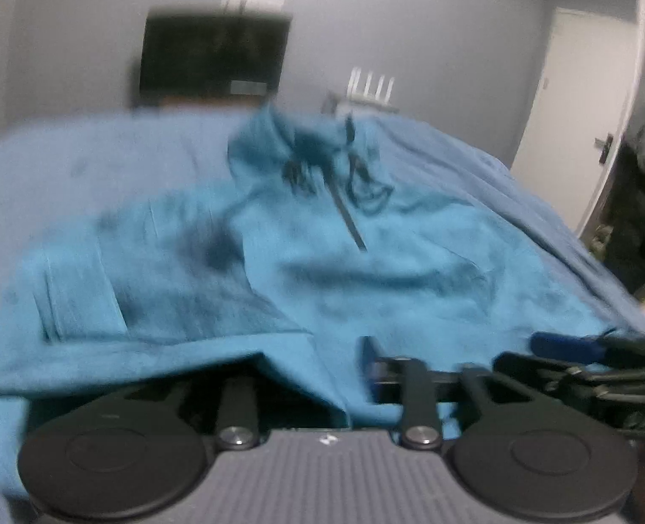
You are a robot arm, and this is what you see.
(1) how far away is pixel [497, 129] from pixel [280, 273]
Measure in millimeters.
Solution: 3049 mm.
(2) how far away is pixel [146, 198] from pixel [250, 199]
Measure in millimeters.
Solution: 164 mm.
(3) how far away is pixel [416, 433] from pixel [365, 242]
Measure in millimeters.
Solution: 377 mm.
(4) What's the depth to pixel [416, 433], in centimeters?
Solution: 5.9 cm.
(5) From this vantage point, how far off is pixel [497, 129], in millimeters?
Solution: 2503 mm.
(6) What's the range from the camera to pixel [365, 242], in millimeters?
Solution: 429 mm.
